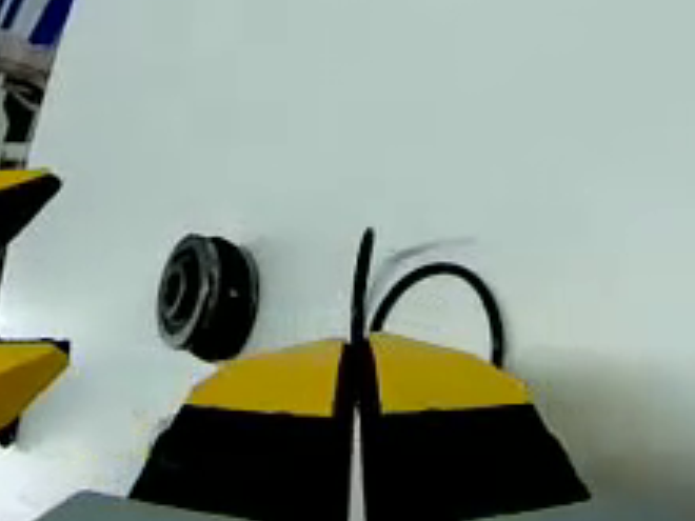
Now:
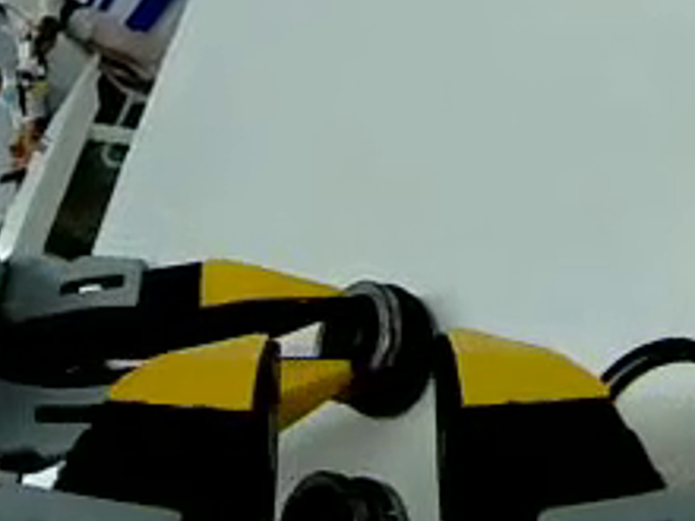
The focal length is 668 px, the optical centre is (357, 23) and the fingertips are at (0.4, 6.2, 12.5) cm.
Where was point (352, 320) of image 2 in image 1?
[182, 272]
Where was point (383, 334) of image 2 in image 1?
[203, 281]
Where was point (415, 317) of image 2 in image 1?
[233, 265]
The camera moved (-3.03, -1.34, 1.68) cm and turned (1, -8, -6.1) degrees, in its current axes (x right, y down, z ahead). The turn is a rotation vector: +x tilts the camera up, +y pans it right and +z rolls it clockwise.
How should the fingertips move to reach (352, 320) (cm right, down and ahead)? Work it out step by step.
In image 1: (182, 272)
Lens distortion: too large to triangulate
Depth ≈ 19.3 cm
Right of the camera ≈ -0.2 cm
Down from the camera ≈ 9.2 cm
Offset = (right, down, depth) - fingertips = (-0.2, 9.2, 19.3) - (0.4, 6.2, 12.5) = (-0.6, 3.0, 6.8) cm
Would the fingertips close on that exact spot? no
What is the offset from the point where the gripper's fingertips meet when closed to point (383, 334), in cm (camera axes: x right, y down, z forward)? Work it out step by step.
In image 1: (203, 281)
Lens distortion: too large to triangulate
Depth ≈ 18.2 cm
Right of the camera ≈ 0.8 cm
Down from the camera ≈ 9.2 cm
Offset = (right, down, depth) - fingertips = (0.8, 9.2, 18.2) - (0.4, 6.2, 12.5) = (0.4, 3.0, 5.7) cm
Would the fingertips close on that exact spot? no
